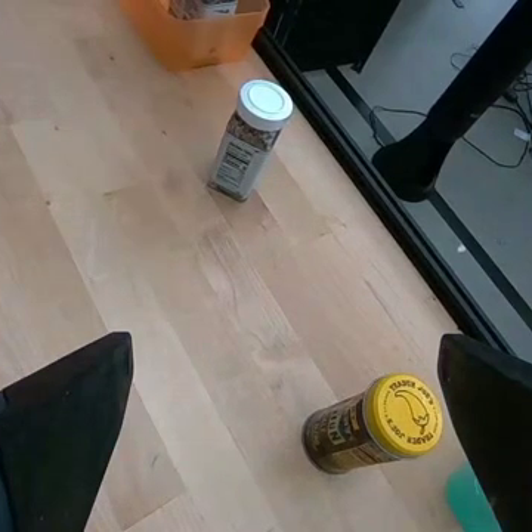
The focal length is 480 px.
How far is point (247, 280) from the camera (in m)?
0.422
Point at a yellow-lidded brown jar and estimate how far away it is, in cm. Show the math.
Location: (374, 423)
Edge pixels: (364, 390), (381, 464)
Size in pixels = sqrt((381 - 364)**2 + (464 - 390)**2) = 76 px
Real size ~ 4.8 cm
Depth = focal length * real size / size in pixels = 480 * 4.8 / 76 = 30.3 cm
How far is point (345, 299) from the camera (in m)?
0.441
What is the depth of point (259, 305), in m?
0.414
